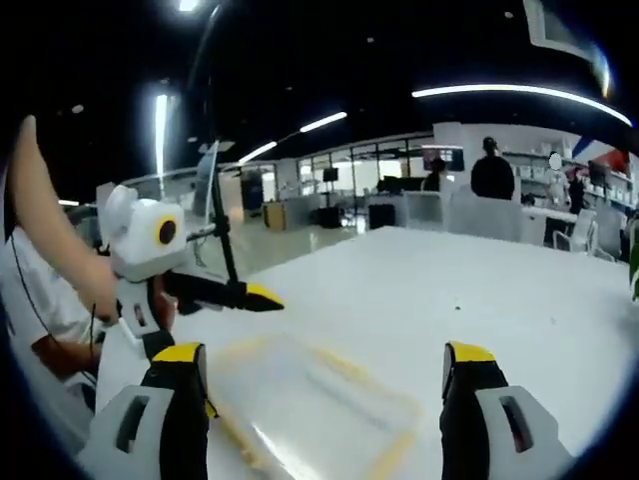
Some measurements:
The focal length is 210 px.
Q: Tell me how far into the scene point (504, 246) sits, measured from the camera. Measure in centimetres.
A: 58.2 cm
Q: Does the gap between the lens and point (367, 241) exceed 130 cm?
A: no
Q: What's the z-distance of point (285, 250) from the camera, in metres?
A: 3.234 m
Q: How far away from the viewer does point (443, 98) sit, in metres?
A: 3.065 m
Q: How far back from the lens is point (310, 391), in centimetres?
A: 20.5 cm
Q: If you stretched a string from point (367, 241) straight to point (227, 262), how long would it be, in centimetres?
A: 55.0 cm
